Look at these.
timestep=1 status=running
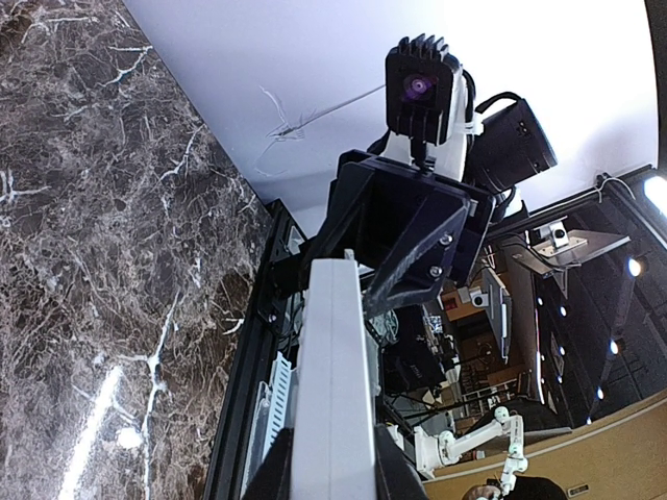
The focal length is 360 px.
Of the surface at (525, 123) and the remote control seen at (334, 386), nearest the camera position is the remote control seen at (334, 386).
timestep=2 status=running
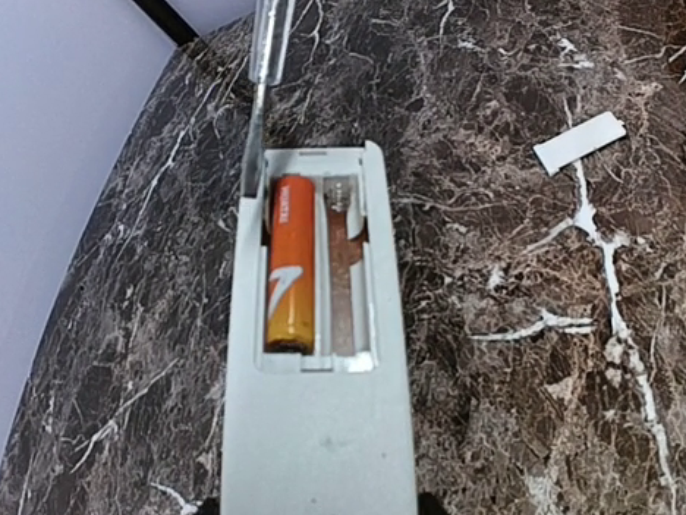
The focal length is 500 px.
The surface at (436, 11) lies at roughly 0.452 m from the camera.
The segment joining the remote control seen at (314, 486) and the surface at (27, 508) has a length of 0.515 m.
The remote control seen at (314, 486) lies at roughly 0.081 m from the camera.
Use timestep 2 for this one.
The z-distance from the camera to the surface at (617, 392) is 0.226 m.
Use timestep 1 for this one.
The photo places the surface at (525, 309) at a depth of 4.860 m.
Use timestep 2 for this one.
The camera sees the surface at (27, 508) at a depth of 0.411 m.
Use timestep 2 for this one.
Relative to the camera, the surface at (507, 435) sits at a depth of 0.246 m.
